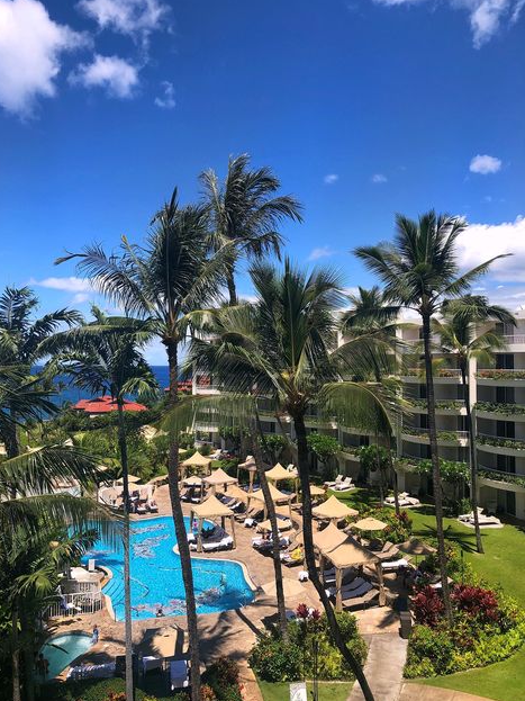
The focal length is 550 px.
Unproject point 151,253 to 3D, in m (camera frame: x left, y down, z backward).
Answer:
(2.93, -2.55, -14.43)

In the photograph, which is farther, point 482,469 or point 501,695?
point 482,469

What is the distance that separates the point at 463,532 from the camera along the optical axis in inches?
1207

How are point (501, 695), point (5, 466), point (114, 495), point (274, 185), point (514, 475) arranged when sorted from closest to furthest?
point (5, 466) < point (501, 695) < point (274, 185) < point (514, 475) < point (114, 495)

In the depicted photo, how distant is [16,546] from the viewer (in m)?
11.7

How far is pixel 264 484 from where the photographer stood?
17.7 metres

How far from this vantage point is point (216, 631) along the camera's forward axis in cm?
2027

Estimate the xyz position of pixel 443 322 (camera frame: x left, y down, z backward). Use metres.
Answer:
(-9.42, -1.46, -28.53)

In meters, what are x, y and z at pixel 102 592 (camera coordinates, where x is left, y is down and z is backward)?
(7.57, 11.46, -25.97)

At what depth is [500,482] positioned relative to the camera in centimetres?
3277

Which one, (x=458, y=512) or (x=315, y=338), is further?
(x=458, y=512)

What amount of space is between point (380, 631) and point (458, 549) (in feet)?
31.8

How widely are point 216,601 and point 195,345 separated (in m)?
15.9

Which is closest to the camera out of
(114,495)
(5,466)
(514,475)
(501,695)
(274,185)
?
(5,466)

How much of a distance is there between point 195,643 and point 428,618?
9.34 metres

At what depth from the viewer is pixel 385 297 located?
1953 cm

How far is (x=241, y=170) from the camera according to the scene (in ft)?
62.7

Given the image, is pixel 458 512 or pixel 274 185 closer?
pixel 274 185

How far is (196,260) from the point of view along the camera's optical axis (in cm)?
1459

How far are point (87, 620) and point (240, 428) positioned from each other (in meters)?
15.2

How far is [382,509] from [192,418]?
2453 cm

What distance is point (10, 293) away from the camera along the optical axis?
19.3m

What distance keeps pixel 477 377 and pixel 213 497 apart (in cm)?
1866
